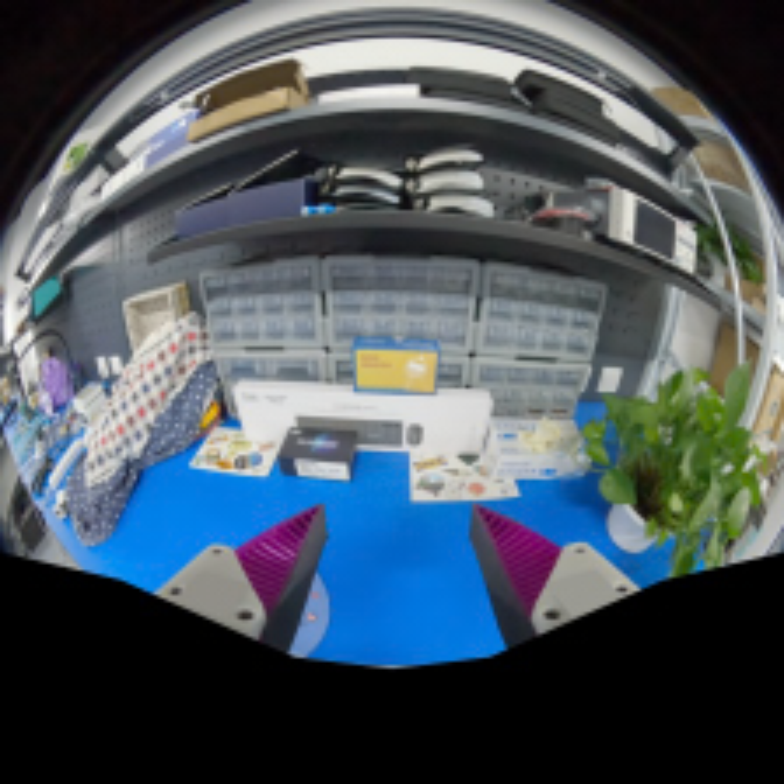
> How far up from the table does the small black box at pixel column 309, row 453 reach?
Around 5.5 cm.
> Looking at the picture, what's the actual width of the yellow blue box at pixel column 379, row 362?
Around 8.9 cm.
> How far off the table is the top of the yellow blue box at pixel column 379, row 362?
Around 23.3 cm.
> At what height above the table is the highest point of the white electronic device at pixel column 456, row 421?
Around 13.8 cm.
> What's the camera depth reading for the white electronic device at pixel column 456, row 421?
Around 58.8 cm.
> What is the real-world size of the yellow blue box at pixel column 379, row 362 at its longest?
Around 14.2 cm.
